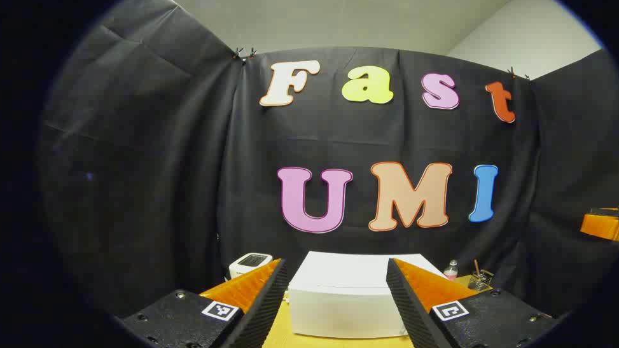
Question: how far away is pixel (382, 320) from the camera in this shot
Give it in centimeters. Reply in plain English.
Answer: In this image, the depth of pixel (382, 320) is roughly 33.2 centimeters.

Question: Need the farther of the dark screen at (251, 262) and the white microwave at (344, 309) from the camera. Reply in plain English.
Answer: Of the dark screen at (251, 262) and the white microwave at (344, 309), the one sitting further away is the dark screen.

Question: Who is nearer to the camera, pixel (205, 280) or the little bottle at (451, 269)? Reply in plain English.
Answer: In the comparison between pixel (205, 280) and the little bottle at (451, 269), the closer to the camera is the little bottle at (451, 269).

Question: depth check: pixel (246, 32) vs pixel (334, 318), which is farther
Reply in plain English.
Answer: Between pixel (246, 32) and pixel (334, 318), the object deeper in the scene is pixel (246, 32).

